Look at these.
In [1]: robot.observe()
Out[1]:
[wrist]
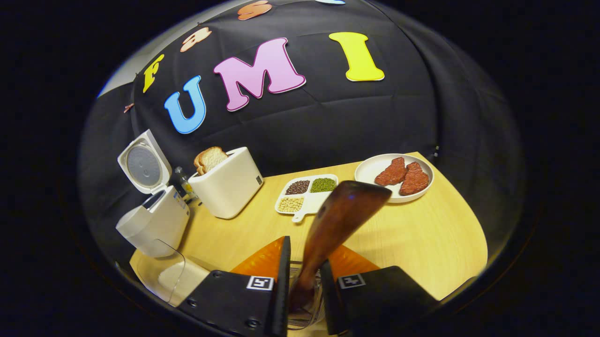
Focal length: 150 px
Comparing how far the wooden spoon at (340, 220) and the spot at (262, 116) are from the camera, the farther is the spot at (262, 116).
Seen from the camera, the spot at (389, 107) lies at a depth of 44.6 centimetres.
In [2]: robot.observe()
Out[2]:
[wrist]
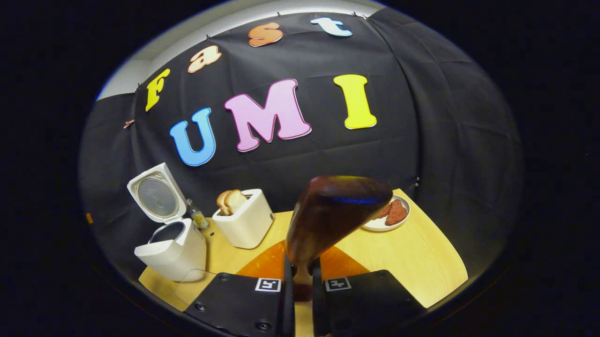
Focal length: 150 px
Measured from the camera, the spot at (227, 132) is 63.6 centimetres away.
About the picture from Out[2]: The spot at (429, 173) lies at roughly 56.1 centimetres from the camera.
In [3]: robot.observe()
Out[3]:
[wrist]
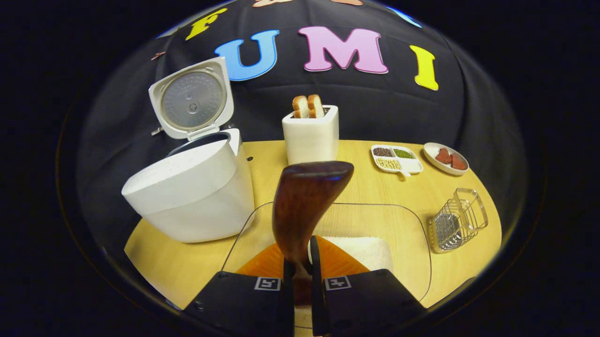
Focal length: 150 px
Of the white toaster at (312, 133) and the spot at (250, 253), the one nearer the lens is the spot at (250, 253).
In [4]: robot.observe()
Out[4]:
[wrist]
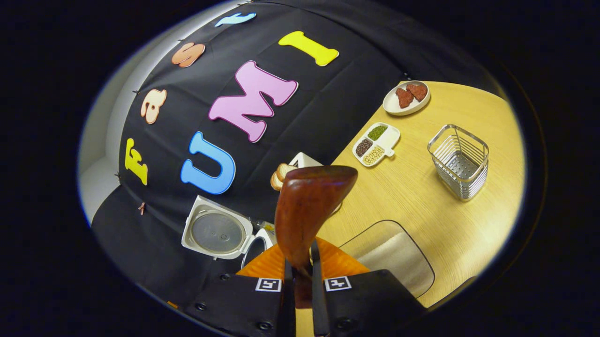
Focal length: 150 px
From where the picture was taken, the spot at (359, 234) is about 32.2 centimetres away.
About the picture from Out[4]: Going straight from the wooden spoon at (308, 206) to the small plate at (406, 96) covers 54.8 centimetres.
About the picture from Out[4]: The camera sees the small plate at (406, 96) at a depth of 35.4 centimetres.
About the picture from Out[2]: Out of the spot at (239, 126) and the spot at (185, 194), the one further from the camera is the spot at (185, 194).
